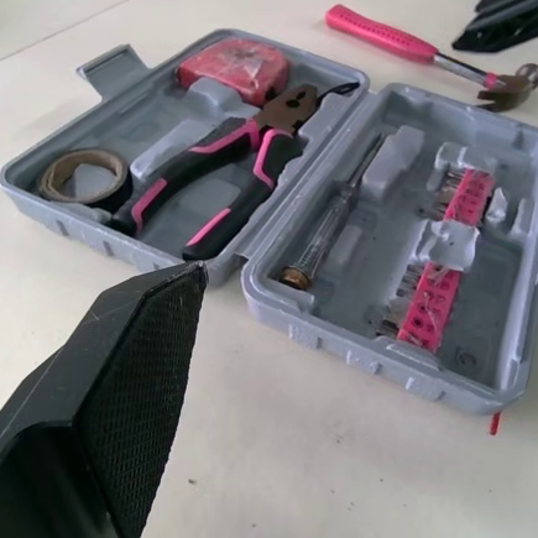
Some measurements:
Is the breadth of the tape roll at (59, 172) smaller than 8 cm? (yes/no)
Yes.
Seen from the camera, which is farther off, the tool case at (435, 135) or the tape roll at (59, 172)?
Looks like the tool case.
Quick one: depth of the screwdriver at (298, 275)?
I'd say 21.2 cm.
